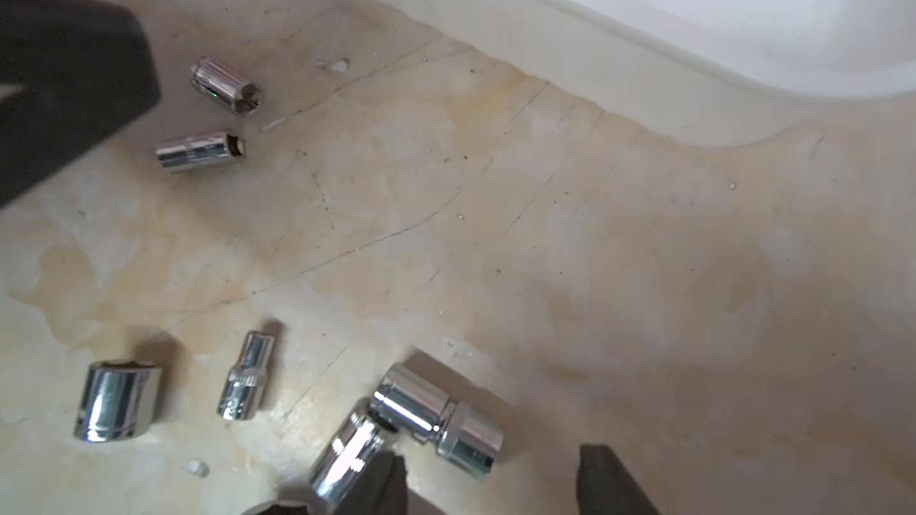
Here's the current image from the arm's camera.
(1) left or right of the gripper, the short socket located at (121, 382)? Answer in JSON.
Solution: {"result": "left"}
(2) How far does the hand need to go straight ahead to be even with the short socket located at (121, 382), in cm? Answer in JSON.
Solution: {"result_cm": 4.0}
